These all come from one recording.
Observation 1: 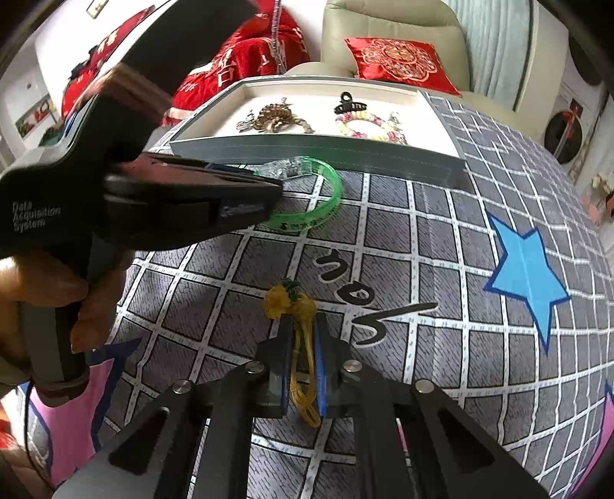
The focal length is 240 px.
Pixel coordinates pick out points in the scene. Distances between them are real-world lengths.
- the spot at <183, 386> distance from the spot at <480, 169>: 0.325 metres
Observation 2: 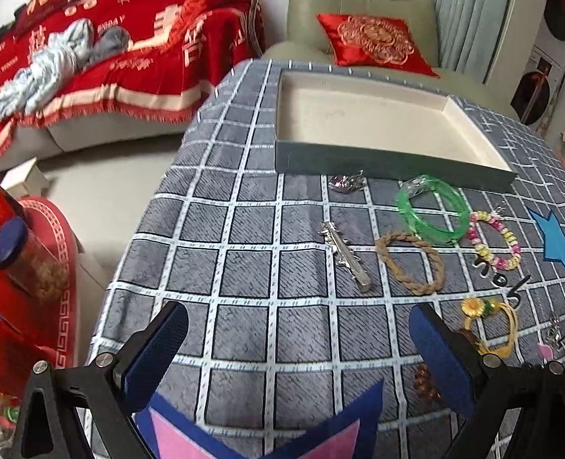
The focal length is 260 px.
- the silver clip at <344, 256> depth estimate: 0.183 metres
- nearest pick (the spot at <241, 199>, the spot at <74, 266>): the spot at <241, 199>
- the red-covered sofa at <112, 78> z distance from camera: 0.752 metres
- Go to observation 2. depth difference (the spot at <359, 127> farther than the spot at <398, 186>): 0.059 metres
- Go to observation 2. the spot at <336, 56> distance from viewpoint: 0.822 metres
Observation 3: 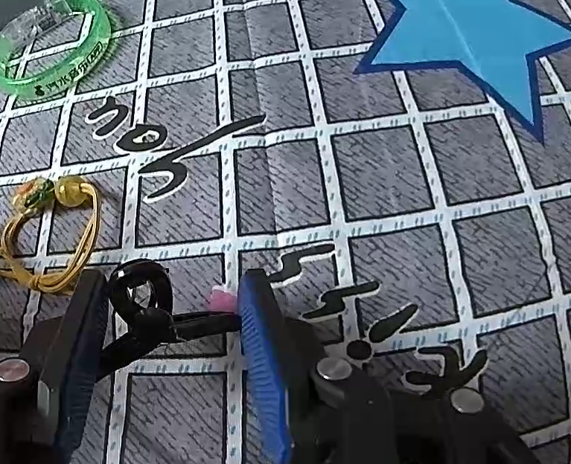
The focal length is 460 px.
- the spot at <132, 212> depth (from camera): 0.173 metres
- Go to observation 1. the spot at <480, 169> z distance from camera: 0.202 metres
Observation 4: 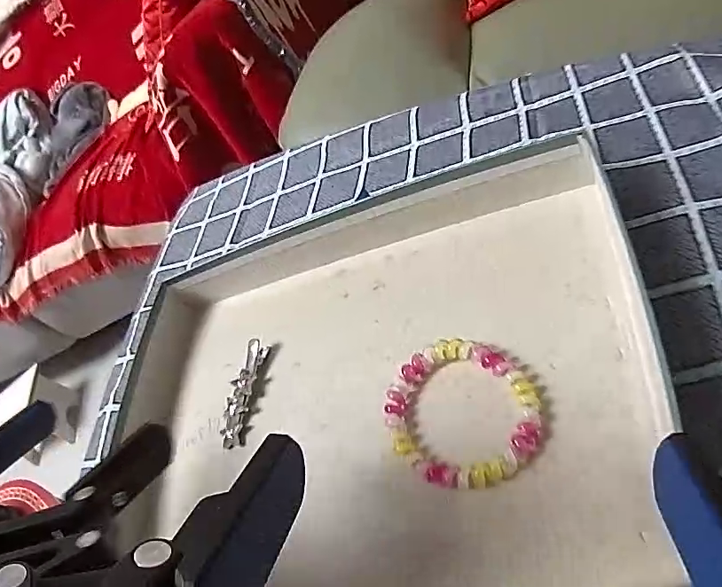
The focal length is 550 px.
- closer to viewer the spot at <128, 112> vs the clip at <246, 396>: the clip at <246, 396>
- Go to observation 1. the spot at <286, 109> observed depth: 0.249 metres
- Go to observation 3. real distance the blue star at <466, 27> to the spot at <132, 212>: 0.180 metres
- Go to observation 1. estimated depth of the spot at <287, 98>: 0.305 metres
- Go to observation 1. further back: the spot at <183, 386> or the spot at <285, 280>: the spot at <285, 280>
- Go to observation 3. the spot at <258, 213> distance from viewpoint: 0.169 metres
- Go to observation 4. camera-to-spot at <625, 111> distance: 0.288 metres
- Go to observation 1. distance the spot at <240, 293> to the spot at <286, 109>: 0.235 metres
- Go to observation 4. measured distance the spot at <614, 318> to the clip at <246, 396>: 0.198 metres
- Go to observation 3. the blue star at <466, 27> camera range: 0.199 metres
